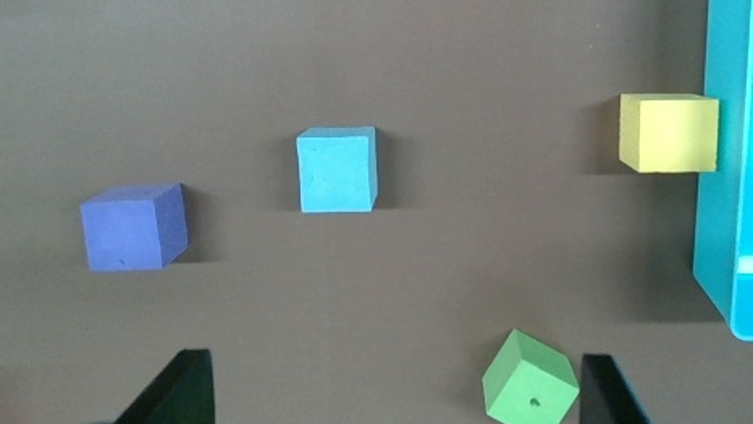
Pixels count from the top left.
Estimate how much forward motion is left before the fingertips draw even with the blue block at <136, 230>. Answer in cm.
35.1 centimetres

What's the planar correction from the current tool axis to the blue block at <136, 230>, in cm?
left 24.1 centimetres, then down 5.6 centimetres

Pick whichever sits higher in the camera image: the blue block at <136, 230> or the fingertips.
the blue block at <136, 230>

